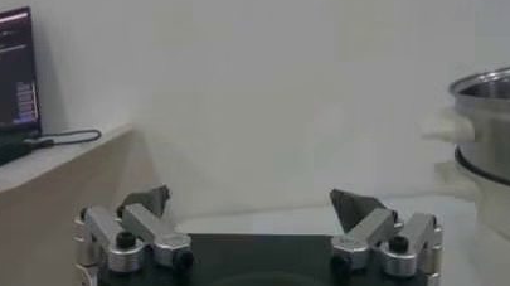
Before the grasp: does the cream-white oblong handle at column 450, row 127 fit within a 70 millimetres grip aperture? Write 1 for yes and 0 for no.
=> 1
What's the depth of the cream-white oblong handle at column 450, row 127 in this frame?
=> 398 millimetres
